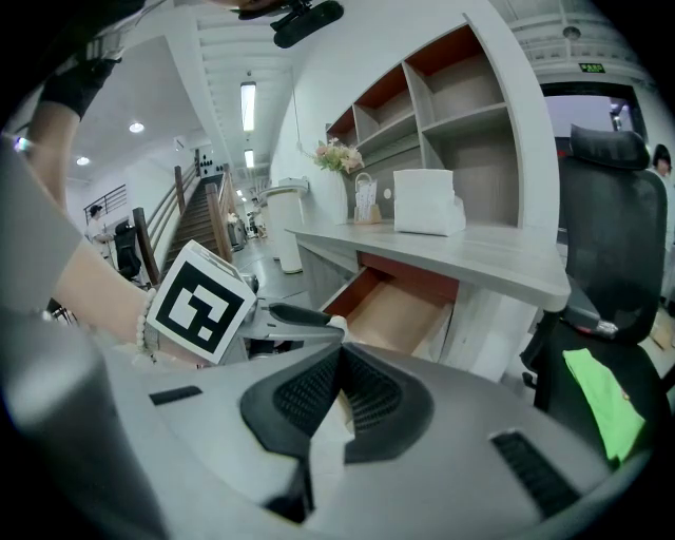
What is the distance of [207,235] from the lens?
259.3 centimetres

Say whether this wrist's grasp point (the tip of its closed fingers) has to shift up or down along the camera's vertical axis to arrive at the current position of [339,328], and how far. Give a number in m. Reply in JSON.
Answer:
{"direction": "down", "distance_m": 0.027}

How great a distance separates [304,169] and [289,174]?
0.744 m

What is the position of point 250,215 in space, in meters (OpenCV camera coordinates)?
(-2.875, -1.585, 4.488)

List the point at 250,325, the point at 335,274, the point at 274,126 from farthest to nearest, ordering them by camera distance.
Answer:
1. the point at 274,126
2. the point at 335,274
3. the point at 250,325

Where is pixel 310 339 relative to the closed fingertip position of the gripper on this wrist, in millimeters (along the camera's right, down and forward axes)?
(-26, 23, 50)

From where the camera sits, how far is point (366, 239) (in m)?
0.239

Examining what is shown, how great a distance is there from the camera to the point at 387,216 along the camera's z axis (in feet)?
2.473

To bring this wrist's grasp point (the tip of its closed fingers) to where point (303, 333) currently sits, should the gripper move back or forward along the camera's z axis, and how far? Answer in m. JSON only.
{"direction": "forward", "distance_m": 0.048}

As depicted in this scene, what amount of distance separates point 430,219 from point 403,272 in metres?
0.090

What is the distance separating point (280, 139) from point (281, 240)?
229.2 centimetres

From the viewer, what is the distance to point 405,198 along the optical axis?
0.243 m

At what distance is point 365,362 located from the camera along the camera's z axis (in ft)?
0.247

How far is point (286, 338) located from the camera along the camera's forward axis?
5.50 inches

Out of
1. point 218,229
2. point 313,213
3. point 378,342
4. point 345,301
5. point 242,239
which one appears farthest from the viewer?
point 242,239

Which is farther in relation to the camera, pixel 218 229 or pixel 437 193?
pixel 218 229

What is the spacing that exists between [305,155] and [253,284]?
1.804m

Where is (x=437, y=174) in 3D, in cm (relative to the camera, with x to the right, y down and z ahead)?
(14.1, -13.6, 19.8)

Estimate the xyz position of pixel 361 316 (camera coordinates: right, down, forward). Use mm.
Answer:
(38, 100, 306)

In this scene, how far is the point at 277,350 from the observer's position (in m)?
0.147

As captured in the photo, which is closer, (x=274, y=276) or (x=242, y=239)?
(x=274, y=276)

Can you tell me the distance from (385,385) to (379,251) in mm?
146

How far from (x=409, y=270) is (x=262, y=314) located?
7.72 inches

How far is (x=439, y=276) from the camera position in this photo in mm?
176

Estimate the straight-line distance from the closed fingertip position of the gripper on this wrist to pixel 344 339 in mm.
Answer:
102

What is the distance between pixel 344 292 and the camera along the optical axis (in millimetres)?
303

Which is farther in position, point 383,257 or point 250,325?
point 383,257
